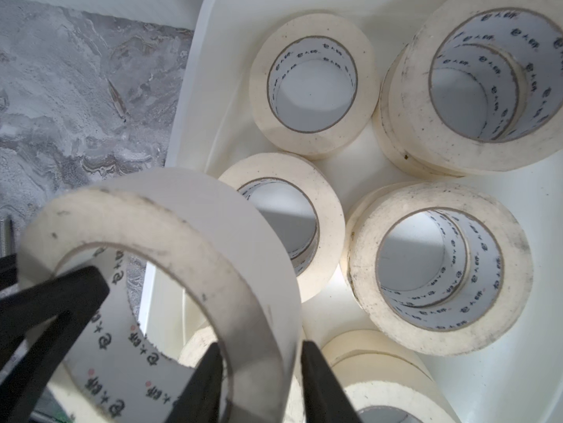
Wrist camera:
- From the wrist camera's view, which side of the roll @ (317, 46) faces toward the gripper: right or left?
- Left
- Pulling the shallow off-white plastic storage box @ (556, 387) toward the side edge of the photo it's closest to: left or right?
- Right
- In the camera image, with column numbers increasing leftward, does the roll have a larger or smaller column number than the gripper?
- Smaller
